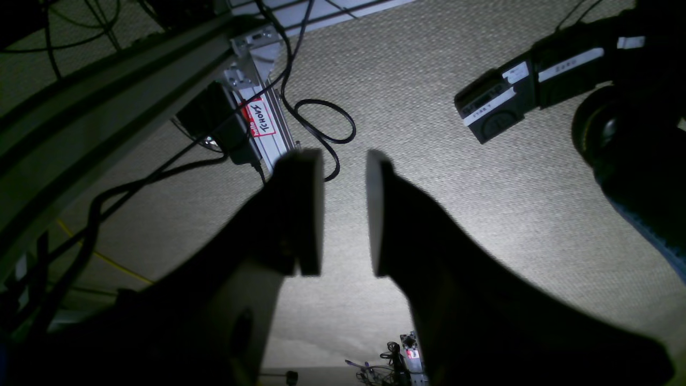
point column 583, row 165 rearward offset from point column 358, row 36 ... 15.0 cm
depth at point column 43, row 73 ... 74.5 cm
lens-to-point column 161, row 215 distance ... 91.0 cm
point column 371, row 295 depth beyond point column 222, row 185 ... 27.5 cm
